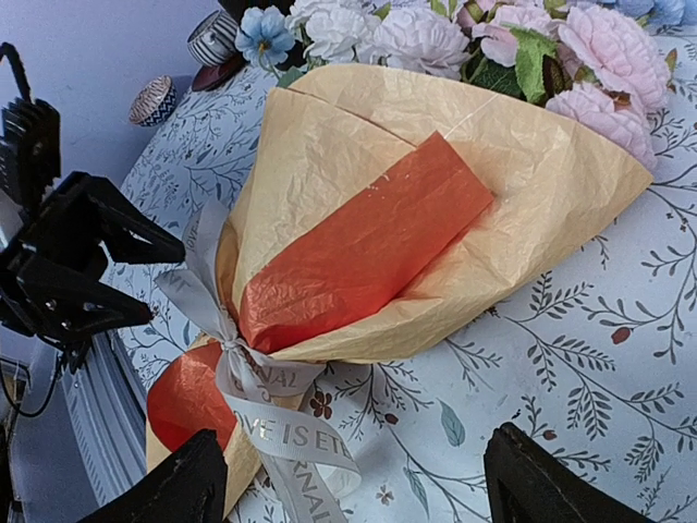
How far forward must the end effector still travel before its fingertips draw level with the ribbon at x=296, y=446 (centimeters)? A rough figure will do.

4 cm.

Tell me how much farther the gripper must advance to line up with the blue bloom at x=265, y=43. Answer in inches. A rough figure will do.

13 in.

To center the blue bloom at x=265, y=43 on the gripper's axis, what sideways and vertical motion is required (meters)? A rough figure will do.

0.09 m left, then 0.15 m up.

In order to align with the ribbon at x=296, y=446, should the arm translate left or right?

Left.

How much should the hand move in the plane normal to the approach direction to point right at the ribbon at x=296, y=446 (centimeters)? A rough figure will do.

3 cm left, then 5 cm down.

